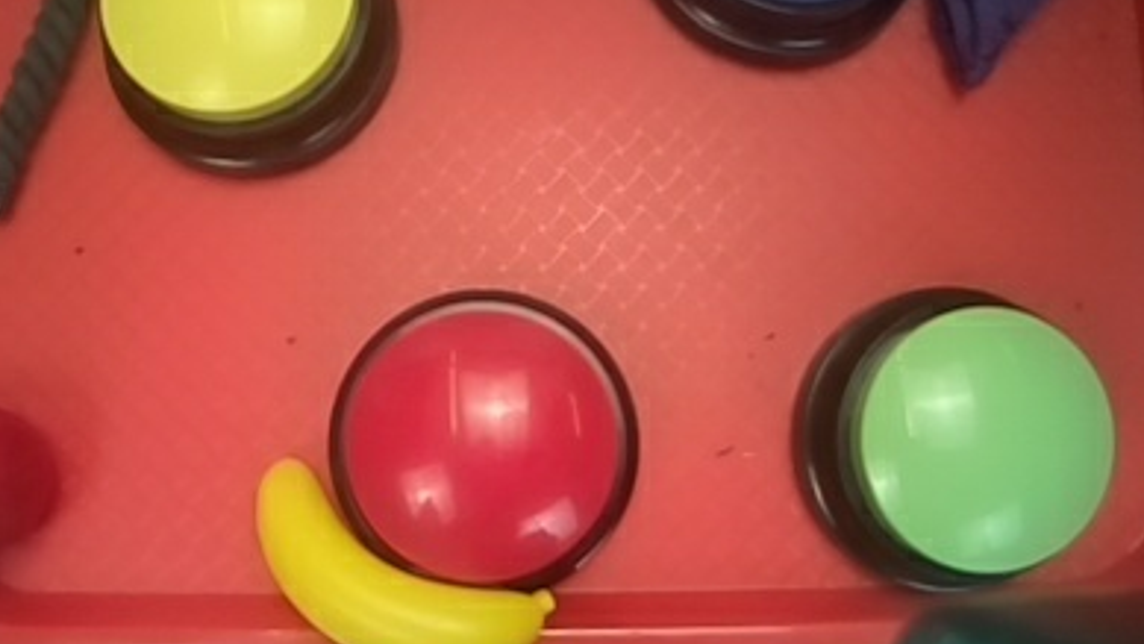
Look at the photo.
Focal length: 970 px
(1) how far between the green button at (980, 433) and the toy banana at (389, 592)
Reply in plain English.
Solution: 159 mm or so.
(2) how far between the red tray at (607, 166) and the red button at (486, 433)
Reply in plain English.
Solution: 97 mm or so.
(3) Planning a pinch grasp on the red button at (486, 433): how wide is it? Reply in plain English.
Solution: I'd say 78 mm.
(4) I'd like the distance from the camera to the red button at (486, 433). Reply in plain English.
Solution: Maybe 241 mm.
